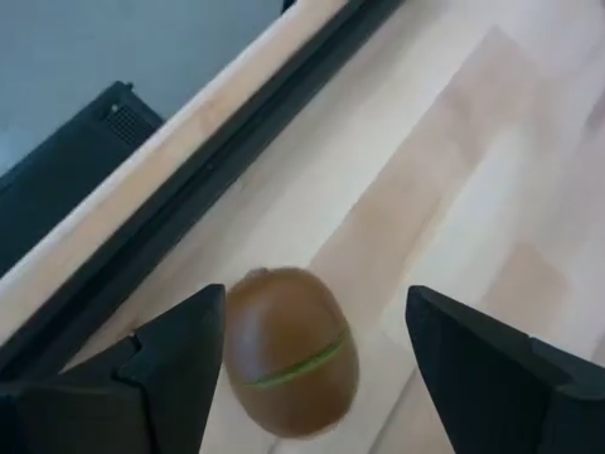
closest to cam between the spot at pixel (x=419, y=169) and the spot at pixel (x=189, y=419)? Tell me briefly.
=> Closer: the spot at pixel (x=189, y=419)
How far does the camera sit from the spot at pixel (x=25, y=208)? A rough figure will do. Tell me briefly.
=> 43 centimetres or so.
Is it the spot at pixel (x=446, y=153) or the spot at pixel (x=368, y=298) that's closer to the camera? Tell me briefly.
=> The spot at pixel (x=368, y=298), by the look of it.
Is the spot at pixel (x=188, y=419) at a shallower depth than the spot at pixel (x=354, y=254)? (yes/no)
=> yes
